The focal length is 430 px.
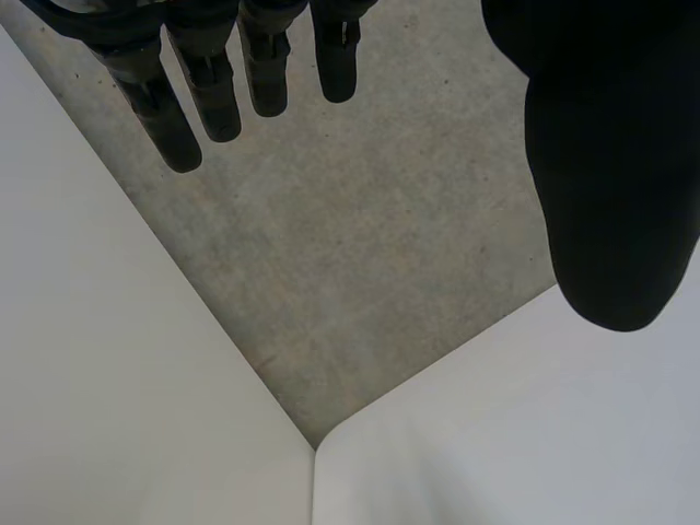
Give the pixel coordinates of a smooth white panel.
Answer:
[100,362]

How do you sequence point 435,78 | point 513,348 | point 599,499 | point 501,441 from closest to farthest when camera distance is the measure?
point 599,499
point 501,441
point 513,348
point 435,78

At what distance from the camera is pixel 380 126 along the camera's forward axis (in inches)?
23.93

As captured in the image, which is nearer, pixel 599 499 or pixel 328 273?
pixel 599 499

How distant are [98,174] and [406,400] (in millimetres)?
505

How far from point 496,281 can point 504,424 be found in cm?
30.0

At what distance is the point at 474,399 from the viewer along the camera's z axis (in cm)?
46.6

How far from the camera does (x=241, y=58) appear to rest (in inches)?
22.30

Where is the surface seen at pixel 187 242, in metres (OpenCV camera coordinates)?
(-0.231, -0.034, 0.605)

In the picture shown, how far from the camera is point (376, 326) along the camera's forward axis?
0.657 meters

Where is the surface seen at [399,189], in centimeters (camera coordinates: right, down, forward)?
(7.1, -11.1, 62.6)

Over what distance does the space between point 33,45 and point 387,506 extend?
0.685 metres

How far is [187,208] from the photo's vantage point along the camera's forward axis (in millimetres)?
597

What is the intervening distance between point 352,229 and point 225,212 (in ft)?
0.595

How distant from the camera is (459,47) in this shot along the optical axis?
23.72 inches

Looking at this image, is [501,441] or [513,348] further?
[513,348]

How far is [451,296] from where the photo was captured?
0.664 metres

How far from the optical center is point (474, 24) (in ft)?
1.968
